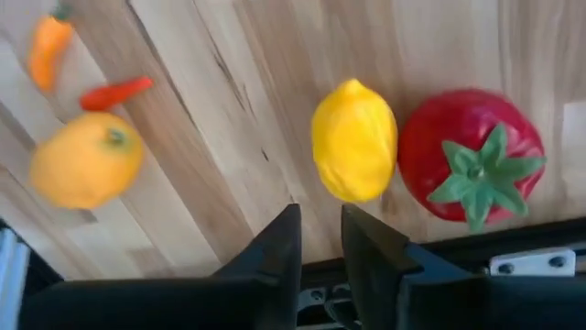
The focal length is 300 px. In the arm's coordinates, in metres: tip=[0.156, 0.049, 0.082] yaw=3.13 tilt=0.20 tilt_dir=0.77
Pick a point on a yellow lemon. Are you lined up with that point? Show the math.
Yellow lemon: pixel (354, 139)
Where the gripper would land: (333, 154)
Gap right in the image ≈ 0.010 m
Gap up in the image ≈ 0.008 m
Image right, in the arm's axes = (cos(yaw), sin(yaw)) = (cos(3.13), sin(3.13)) = (-1.000, 0.012)
Image up, in the arm's axes = (-sin(yaw), cos(yaw)) = (-0.012, -1.000)
Move = gap right × image right + gap up × image up = 0.010 × (-1.000, 0.012) + 0.008 × (-0.012, -1.000) = (-0.010, -0.008) m
New position = tip + move = (0.156, 0.049) + (-0.010, -0.008) = (0.146, 0.041) m
Length of the move = √((-0.010)² + (-0.008)²) = 0.013 m
Lined up (within 0.02 m)? 0.013 < 0.02, so yes
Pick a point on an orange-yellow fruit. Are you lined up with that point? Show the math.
Orange-yellow fruit: pixel (86, 159)
Where the gripper would land: (333, 154)
Gap right in the image ≈ -0.140 m
Gap up in the image ≈ -0.010 m
Image right, in the arm's axes = (cos(yaw), sin(yaw)) = (cos(3.13), sin(3.13)) = (-1.000, 0.012)
Image up, in the arm's axes = (-sin(yaw), cos(yaw)) = (-0.012, -1.000)
Move = gap right × image right + gap up × image up = -0.140 × (-1.000, 0.012) + (-0.010) × (-0.012, -1.000) = (0.140, 0.008) m
New position = tip + move = (0.156, 0.049) + (0.140, 0.008) = (0.296, 0.057) m
Length of the move = √(0.140² + 0.008²) = 0.140 m
Lined up (within 0.02 m)? 0.140 ≥ 0.02, so no
